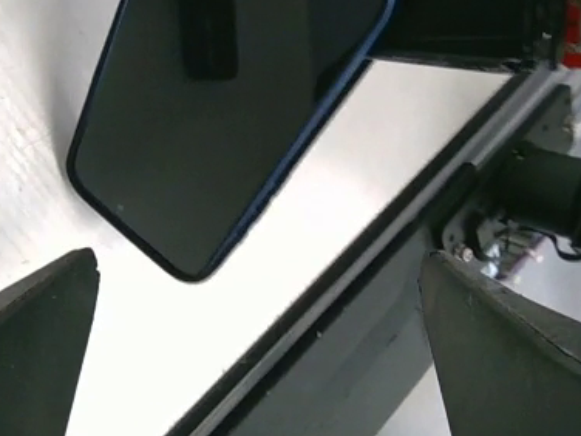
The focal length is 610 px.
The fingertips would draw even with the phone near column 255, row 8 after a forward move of 6.1 cm.
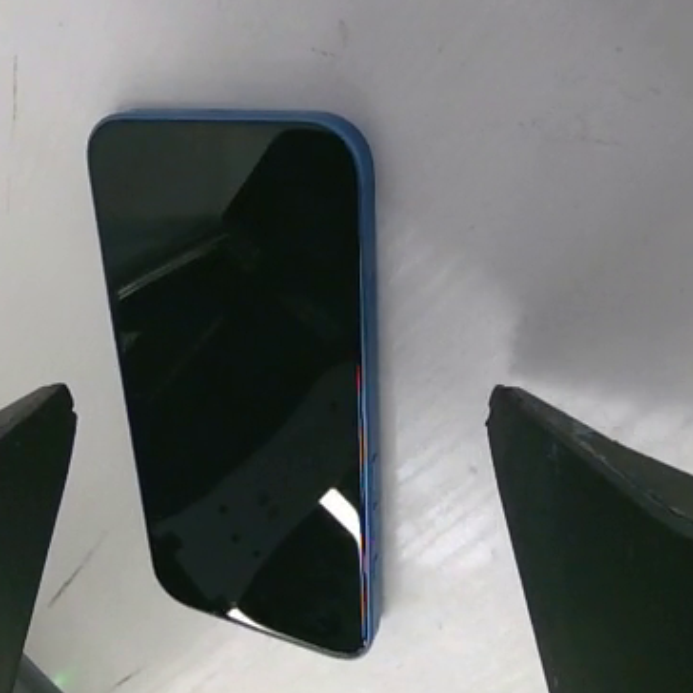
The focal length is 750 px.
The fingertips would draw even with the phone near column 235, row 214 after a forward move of 3.9 cm.
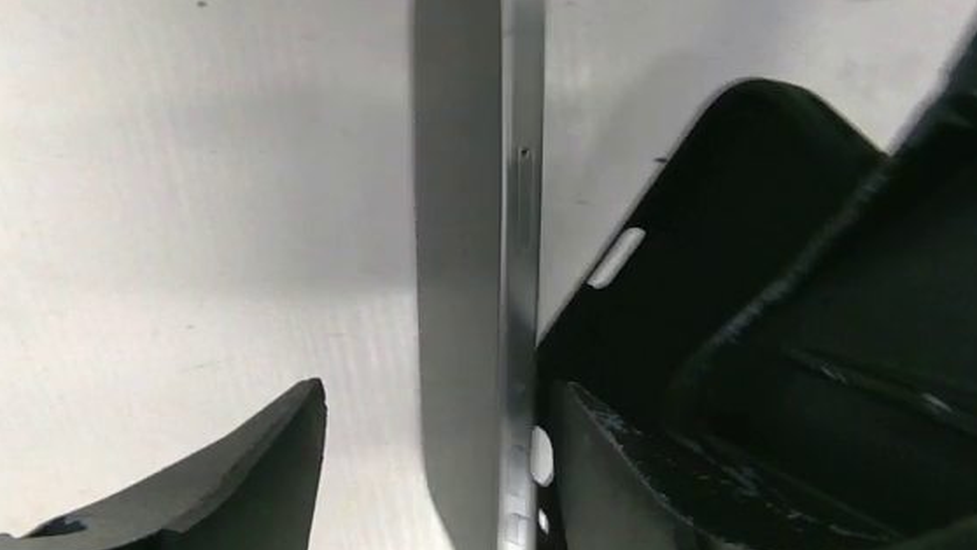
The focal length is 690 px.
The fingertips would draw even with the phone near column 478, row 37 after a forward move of 4.4 cm.
